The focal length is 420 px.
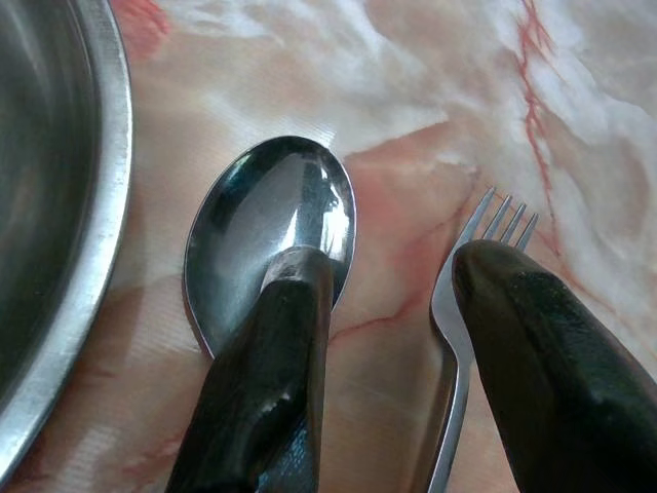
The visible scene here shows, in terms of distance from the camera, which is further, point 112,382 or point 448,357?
point 448,357

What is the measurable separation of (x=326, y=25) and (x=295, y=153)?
0.062 meters

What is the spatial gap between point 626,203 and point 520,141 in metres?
0.066

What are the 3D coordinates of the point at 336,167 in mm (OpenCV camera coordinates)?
(3, -25, 130)

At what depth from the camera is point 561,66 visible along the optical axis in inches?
8.35

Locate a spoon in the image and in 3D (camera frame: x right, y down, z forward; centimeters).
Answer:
[269,241], at (-1.7, -0.1, 11.8)

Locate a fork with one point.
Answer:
[449,308]

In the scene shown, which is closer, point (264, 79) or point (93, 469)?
point (93, 469)

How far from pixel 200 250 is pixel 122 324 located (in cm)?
2.5

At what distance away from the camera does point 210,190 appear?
0.113 m

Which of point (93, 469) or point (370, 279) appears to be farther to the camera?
point (370, 279)

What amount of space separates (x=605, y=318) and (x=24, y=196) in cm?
19.2

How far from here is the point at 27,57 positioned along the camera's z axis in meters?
0.087

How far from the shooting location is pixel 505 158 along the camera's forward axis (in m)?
0.169

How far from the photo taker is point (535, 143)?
180mm

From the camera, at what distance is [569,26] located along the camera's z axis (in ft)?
0.757

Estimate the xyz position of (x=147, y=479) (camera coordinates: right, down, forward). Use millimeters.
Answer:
(-39, 50, 87)

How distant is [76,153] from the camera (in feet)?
0.275

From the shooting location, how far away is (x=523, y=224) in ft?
0.523
